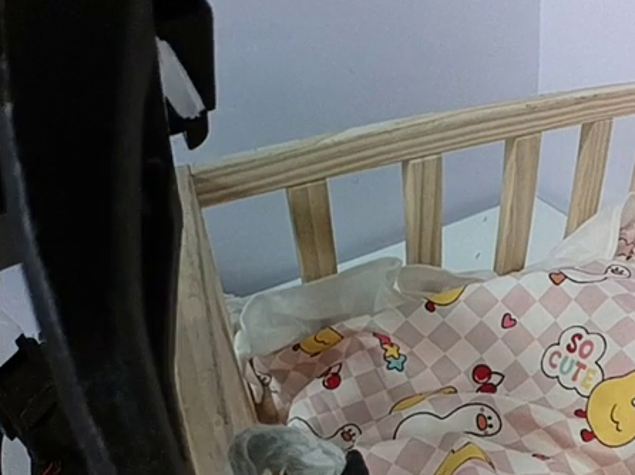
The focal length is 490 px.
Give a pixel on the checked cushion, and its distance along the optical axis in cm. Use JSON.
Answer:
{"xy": [528, 407], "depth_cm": 22.6}

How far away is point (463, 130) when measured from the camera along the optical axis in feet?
1.086

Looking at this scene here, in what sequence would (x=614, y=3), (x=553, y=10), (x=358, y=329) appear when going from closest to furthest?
(x=358, y=329), (x=614, y=3), (x=553, y=10)

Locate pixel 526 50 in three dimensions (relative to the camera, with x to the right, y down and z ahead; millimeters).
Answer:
(332, -298, 692)

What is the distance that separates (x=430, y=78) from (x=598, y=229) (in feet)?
1.194

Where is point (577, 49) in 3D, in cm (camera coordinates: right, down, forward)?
(39.0, -28.2, 62.6)

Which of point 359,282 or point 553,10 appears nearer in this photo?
point 359,282

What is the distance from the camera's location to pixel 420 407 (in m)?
0.267

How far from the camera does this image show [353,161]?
1.053 feet

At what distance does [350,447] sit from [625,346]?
16.4cm

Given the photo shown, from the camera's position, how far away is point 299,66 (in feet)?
1.864

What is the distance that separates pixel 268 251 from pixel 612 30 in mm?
578

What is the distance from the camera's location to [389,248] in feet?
2.464

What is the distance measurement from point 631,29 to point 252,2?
1.635 ft

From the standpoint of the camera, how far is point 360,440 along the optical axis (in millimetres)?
278

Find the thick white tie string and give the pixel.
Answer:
[261,452]

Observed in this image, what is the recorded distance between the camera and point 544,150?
2.512ft

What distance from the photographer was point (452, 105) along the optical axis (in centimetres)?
68.2

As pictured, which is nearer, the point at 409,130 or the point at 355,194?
the point at 409,130
